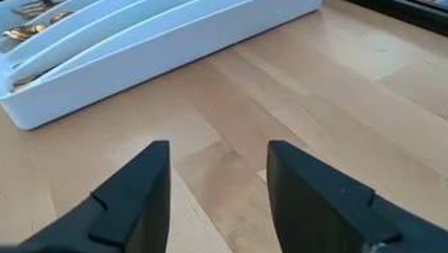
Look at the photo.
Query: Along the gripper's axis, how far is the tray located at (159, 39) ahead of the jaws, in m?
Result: about 0.316 meters
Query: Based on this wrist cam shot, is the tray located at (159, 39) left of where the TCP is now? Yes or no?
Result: yes
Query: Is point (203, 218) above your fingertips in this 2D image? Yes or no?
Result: no
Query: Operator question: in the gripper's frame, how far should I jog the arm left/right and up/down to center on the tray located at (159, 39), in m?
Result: left by 0.034 meters, down by 0.048 meters
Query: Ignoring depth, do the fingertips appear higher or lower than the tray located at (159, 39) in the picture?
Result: lower
